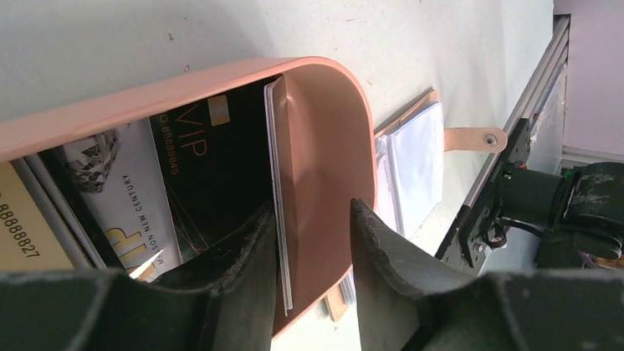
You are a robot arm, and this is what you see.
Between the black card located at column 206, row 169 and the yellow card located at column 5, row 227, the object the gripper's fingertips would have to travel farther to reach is the yellow card.
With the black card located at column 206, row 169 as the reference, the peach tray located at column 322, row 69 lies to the right in the picture.
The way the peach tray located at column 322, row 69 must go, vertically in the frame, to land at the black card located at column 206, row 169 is down.
